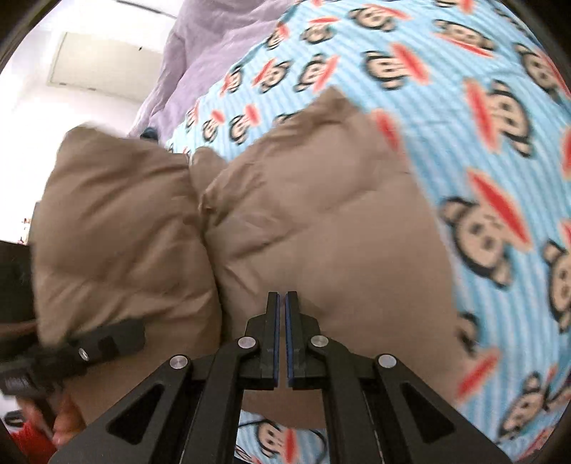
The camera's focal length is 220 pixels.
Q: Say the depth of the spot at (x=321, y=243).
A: 15.2cm
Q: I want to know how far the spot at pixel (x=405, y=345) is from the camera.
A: 11.1cm
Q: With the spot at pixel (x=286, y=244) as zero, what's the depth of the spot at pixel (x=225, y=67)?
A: 21.2cm
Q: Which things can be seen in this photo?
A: In view are a black gripper, brown fabric, a blue striped sheet with a cartoon print, a pale purple cloth, and part of a person's hand.
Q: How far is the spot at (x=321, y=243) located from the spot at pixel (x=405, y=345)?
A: 9.4cm
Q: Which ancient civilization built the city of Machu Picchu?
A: The Inca civilization built Machu Picchu.
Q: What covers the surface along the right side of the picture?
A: A light blue striped fabric printed with cartoon monkey faces covers it.
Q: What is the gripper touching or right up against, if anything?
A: It is right up against a piece of brown fabric.
